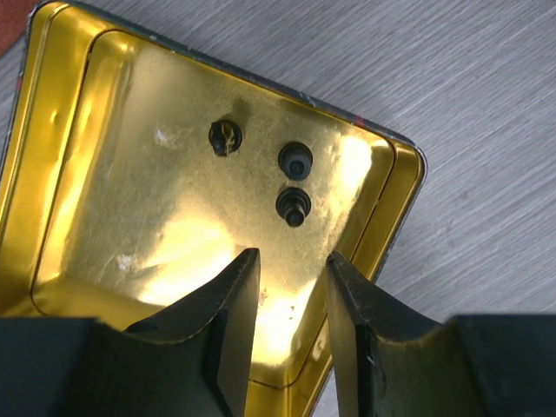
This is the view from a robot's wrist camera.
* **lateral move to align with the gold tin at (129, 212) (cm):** 9 left
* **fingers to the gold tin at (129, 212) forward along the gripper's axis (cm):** 5
